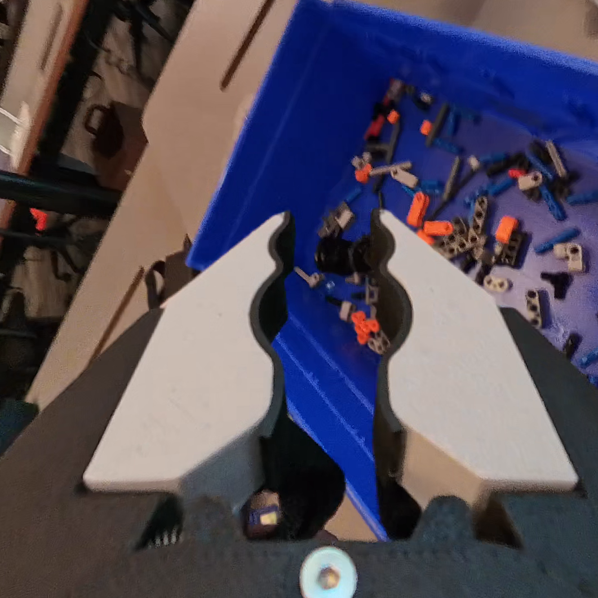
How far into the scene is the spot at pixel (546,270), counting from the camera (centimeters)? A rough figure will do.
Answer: 25cm
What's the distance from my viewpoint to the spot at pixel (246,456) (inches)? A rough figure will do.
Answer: 3in
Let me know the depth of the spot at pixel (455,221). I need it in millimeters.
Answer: 292mm
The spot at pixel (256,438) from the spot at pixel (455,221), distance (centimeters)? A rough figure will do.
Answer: 26cm
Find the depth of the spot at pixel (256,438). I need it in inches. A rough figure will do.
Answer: 3in
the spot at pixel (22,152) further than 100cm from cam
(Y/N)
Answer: Y
